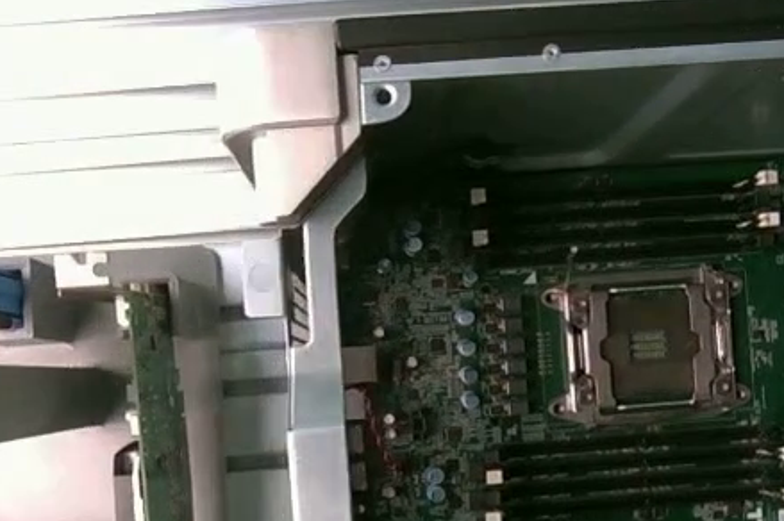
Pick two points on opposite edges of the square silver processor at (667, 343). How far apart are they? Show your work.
Real size ≈ 8.5 cm
Opposite edges: (565, 352), (731, 339)
Size in the image = √((731 - 565)² + (352 - 339)²) = 167 px
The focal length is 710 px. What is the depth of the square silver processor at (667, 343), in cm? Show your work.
Depth = focal length · real size / size in the image = 710 · 8.5 / 167 = 36.1 cm
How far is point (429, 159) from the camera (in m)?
0.33
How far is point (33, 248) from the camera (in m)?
0.37
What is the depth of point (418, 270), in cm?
35.4
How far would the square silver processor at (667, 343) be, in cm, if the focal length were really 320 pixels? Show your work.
Depth = focal length · real size / size in the image = 320 · 8.5 / 167 = 16.3 cm
